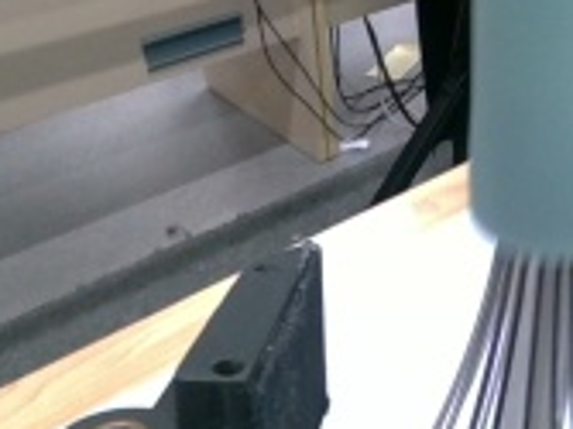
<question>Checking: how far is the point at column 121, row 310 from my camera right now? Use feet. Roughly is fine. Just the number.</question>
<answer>5</answer>
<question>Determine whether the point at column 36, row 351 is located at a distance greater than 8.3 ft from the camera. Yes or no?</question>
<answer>No</answer>
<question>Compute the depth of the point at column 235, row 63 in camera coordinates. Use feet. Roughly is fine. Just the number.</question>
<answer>7</answer>
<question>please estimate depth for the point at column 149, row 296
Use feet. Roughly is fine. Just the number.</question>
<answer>5</answer>
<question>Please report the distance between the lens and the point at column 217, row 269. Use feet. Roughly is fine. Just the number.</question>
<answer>5</answer>
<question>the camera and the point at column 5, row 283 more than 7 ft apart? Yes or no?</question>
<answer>No</answer>
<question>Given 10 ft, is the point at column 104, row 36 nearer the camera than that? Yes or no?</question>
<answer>Yes</answer>
